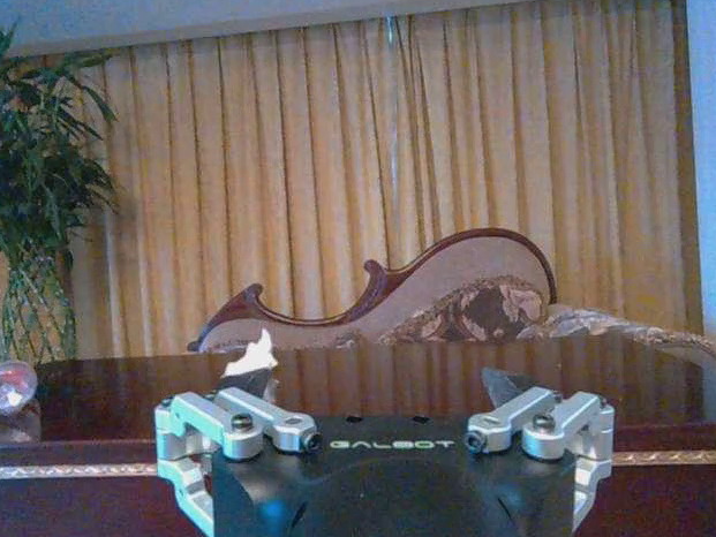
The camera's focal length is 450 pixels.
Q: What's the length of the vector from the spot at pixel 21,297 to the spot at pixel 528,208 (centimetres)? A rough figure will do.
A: 261 cm
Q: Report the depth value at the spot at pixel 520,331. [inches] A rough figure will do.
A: 68 in
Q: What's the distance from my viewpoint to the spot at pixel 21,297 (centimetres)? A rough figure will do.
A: 204 cm
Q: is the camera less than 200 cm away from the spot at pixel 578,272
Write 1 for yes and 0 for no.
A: 0
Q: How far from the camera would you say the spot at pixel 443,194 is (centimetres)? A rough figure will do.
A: 260 cm
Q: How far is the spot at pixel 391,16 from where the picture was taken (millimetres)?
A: 2546 mm
